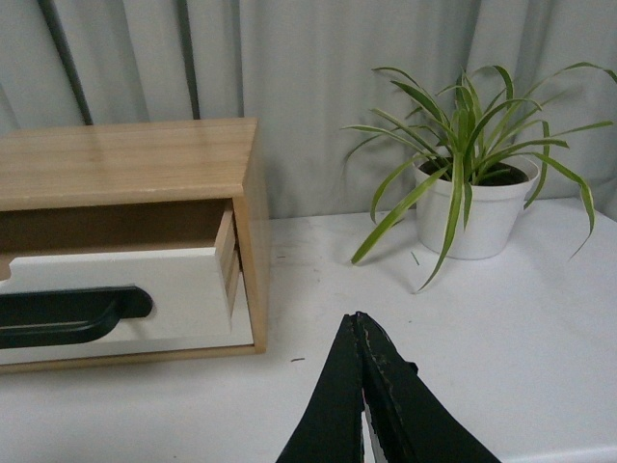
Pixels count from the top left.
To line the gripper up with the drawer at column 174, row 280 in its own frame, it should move 102mm to the left and 92mm down.
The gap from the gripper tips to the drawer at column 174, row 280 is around 197mm.
